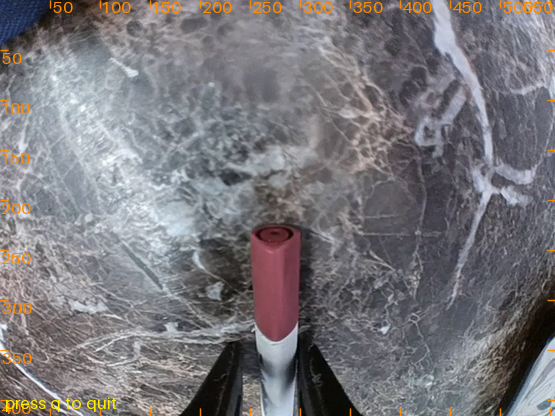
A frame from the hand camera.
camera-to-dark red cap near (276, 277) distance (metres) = 0.068
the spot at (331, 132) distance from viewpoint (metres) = 0.067
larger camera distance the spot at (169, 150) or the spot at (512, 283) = spot at (512, 283)
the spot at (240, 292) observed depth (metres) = 0.083
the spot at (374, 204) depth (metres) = 0.075
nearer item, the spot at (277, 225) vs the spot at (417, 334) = spot at (277, 225)
